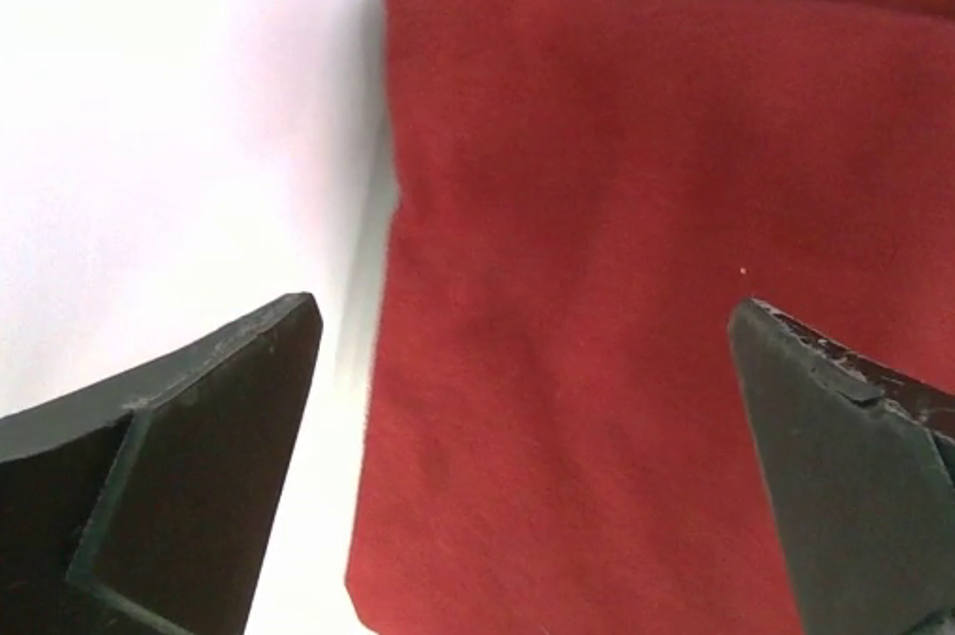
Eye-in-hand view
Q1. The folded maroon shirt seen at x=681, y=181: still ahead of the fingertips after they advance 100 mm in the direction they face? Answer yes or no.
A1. no

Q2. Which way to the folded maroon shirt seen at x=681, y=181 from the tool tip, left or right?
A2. right

